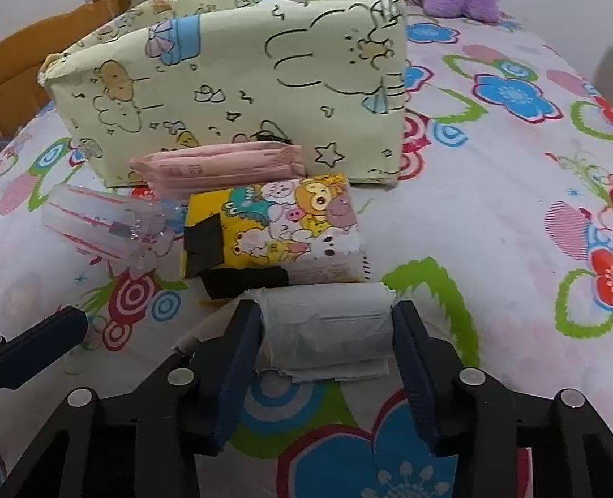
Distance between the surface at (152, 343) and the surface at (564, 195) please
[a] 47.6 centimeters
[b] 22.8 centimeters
[b]
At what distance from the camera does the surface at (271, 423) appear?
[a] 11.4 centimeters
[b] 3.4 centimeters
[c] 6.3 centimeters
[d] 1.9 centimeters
[a]
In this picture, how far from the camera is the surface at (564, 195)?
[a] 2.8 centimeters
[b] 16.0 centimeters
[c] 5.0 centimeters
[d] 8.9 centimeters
[b]
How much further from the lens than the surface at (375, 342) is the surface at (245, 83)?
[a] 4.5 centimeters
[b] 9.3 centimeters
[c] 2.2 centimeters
[c]
